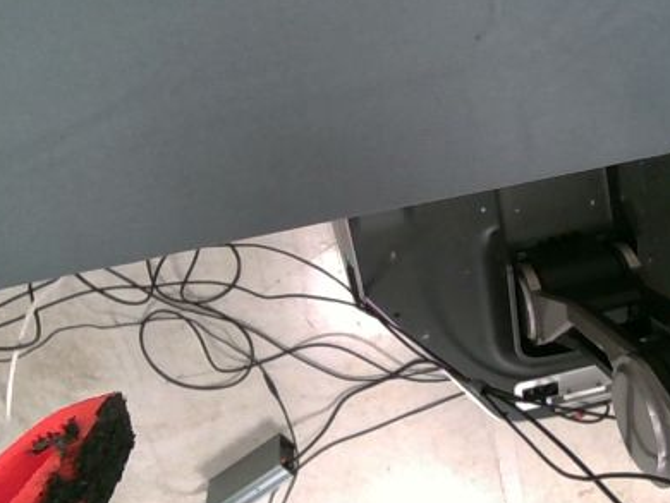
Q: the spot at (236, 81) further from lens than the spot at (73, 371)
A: nope
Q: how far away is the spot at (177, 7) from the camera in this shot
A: around 26.1 centimeters
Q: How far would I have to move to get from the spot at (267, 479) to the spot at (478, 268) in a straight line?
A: around 67.7 centimeters
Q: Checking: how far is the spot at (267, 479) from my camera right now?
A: around 136.1 centimeters
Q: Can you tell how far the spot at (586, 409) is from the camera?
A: around 106.4 centimeters
